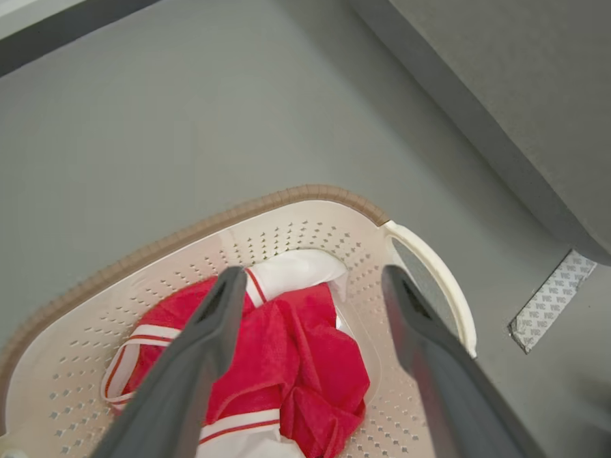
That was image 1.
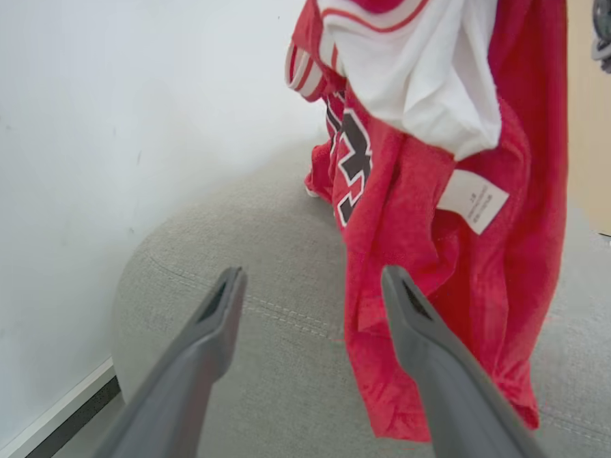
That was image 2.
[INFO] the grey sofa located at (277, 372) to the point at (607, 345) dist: 25.9 cm.
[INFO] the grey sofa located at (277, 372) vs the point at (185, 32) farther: The point at (185, 32).
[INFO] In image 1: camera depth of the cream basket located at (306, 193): 25.5 cm.
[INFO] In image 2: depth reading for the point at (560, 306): 27.5 cm.
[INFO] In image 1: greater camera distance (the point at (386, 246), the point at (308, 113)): The point at (308, 113).
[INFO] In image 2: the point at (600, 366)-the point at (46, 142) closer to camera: The point at (600, 366).
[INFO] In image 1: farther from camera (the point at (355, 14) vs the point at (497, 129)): The point at (355, 14).
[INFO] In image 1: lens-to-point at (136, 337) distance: 29.3 cm.
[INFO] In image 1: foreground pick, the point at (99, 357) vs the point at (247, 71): The point at (99, 357).
